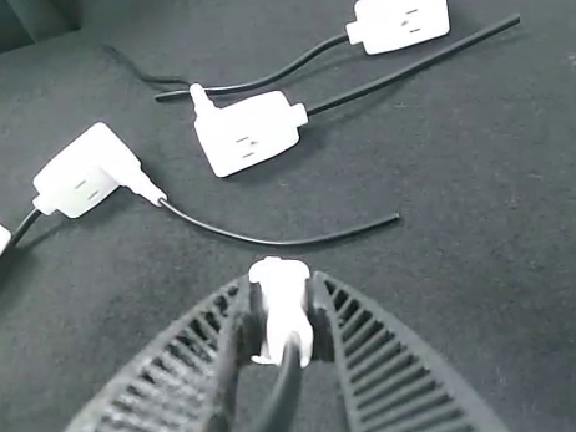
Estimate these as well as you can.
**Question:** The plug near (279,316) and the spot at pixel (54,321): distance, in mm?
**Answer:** Best guess: 191 millimeters.

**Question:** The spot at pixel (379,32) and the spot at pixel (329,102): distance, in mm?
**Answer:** Best guess: 49 millimeters.

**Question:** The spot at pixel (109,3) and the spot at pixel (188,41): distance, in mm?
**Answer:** Best guess: 111 millimeters.

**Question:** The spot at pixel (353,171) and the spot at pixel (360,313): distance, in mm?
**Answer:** Best guess: 169 millimeters.

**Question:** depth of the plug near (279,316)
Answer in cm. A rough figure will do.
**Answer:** Close to 13 centimeters.

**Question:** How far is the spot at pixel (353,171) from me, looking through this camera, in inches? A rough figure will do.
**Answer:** Roughly 11 inches.

